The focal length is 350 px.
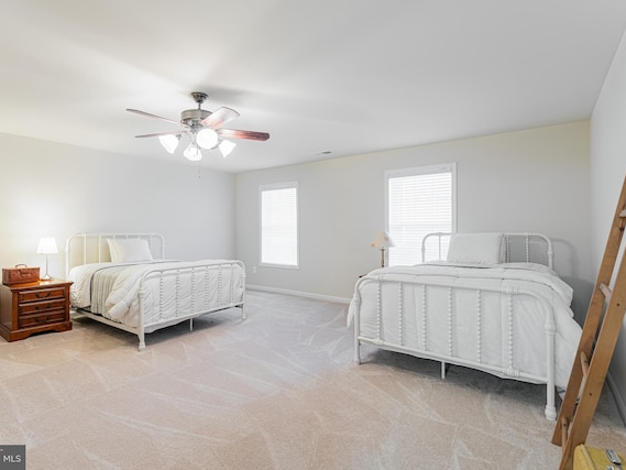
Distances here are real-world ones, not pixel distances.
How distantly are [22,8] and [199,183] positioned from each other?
4.57 metres

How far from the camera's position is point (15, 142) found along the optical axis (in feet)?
13.6

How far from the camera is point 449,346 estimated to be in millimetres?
2705

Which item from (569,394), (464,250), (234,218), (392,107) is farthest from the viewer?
(234,218)

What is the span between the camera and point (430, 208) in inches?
191

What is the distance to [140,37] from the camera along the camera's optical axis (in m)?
2.11

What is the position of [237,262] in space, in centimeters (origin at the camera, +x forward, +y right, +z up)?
(460, -101, -36)

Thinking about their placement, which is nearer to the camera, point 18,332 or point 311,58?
point 311,58

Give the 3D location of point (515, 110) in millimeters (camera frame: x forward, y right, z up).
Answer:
(3519, 1990, 1226)

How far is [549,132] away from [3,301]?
6460 mm

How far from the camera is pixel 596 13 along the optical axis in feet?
6.54

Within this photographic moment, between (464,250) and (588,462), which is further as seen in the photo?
(464,250)

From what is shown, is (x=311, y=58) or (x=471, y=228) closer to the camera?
(x=311, y=58)

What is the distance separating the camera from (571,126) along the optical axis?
394 cm

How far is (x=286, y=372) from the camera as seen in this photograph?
293cm

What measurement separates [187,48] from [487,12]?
5.90ft

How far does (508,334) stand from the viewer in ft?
8.04

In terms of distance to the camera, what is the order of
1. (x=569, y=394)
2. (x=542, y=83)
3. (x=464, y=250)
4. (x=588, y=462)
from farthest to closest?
1. (x=464, y=250)
2. (x=542, y=83)
3. (x=569, y=394)
4. (x=588, y=462)

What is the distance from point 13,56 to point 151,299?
7.40 ft

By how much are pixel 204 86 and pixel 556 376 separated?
327 centimetres

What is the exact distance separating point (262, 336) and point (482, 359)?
2.24 meters

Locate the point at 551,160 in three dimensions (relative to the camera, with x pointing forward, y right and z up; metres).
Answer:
(4.05, 2.69, 0.85)

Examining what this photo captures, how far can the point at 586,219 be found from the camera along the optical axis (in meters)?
3.90
